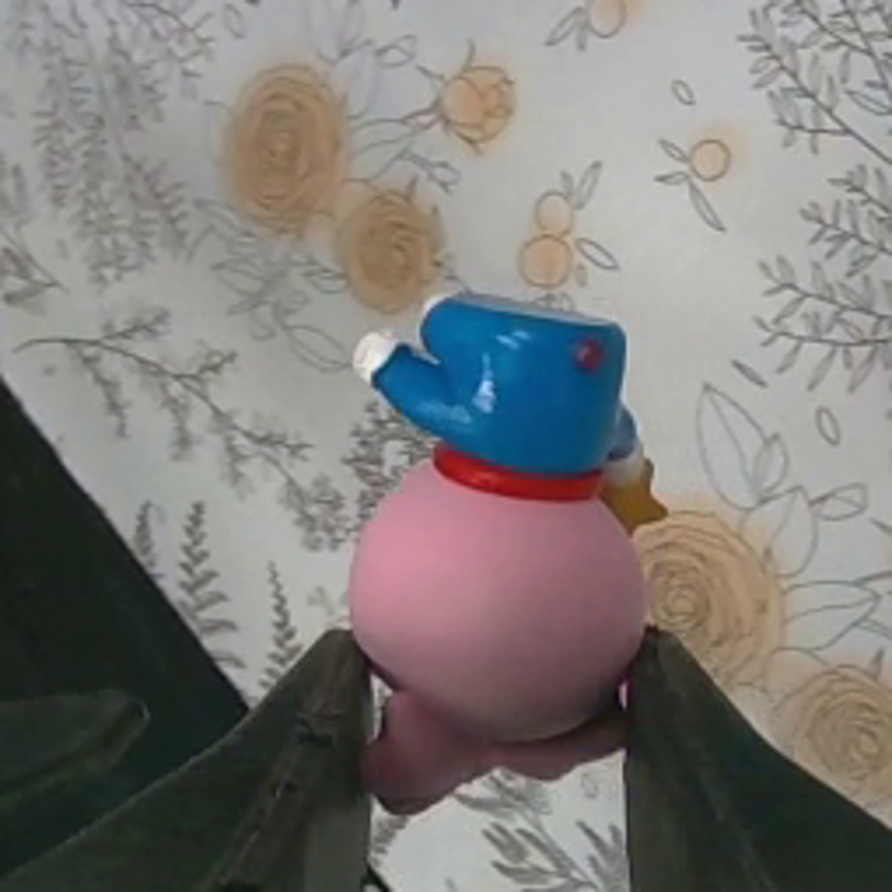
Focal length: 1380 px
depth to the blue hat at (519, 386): 0.13 m
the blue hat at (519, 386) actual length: 0.02 m
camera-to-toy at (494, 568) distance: 0.13 m
